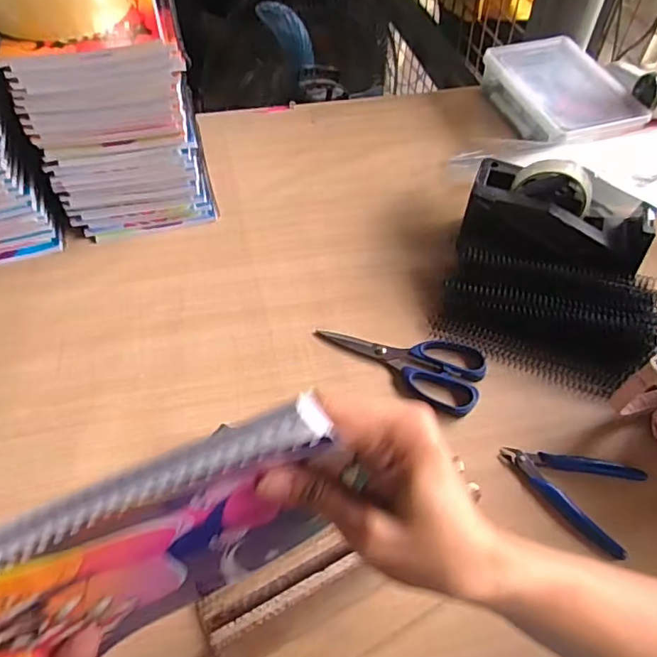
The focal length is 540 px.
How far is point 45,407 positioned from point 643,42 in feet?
3.258

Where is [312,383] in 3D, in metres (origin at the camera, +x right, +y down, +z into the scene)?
(-0.016, 0.056, 0.553)

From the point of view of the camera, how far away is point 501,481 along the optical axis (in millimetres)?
487

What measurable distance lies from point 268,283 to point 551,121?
464 mm

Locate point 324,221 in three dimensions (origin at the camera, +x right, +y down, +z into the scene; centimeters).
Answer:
(-0.5, -13.8, 70.2)

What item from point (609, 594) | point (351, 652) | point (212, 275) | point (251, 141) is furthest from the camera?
point (251, 141)

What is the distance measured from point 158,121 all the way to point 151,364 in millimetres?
257

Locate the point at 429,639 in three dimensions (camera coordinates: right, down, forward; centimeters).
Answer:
(7.7, 23.8, 40.7)

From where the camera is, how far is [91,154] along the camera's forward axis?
0.603m

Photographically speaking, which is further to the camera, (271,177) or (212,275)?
(271,177)

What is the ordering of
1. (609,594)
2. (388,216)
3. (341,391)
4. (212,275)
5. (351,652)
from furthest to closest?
1. (388,216)
2. (212,275)
3. (341,391)
4. (351,652)
5. (609,594)

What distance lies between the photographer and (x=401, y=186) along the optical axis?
2.464 feet

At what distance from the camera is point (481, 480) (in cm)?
48.9

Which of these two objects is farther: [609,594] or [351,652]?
[351,652]

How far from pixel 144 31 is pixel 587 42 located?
79.3cm

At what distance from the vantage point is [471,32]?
1302mm

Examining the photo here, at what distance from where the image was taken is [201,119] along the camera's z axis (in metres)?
0.845

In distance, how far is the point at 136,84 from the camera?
1.746 ft

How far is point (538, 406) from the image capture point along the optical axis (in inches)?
21.17

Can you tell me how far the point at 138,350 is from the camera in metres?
0.576

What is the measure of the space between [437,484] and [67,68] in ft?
1.643

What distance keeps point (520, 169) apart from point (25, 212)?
56.9 cm

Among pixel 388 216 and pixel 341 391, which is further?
pixel 388 216
